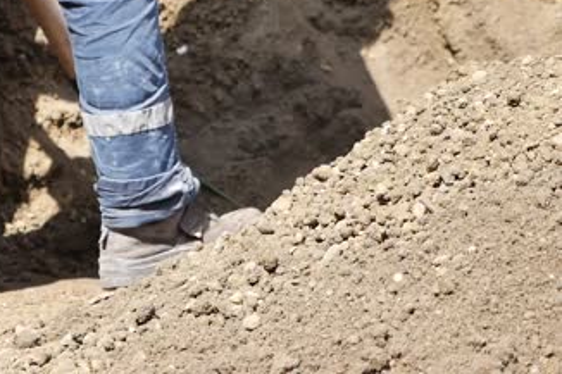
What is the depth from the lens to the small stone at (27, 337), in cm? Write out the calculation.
Edges: (13, 337), (41, 337)
Real size across the view ≈ 5.4 cm
Size in pixels = 41 - 13 = 28 px
Focal length ≈ 2680 px
Distance from the camera = focal length · real size / size in pixels = 2680 · 5.4 / 28 = 516.9 cm
